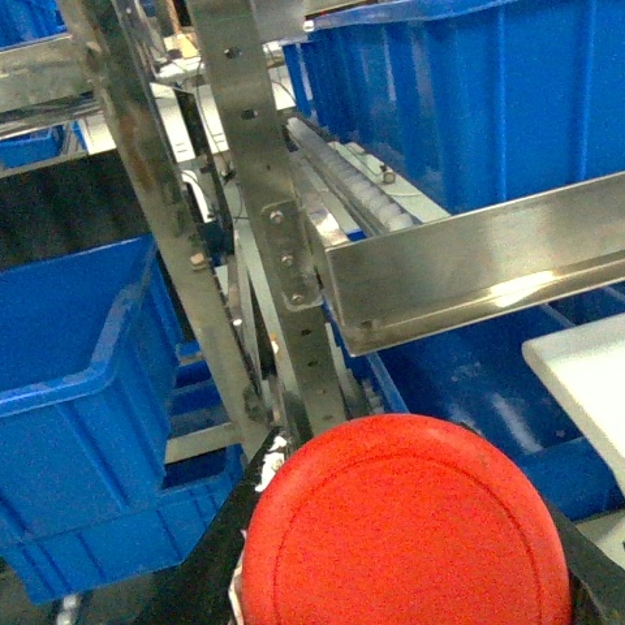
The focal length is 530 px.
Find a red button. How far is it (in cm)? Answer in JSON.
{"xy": [406, 534], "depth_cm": 6.5}
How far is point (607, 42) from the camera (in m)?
0.355
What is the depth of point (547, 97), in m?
0.368
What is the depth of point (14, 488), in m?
0.446
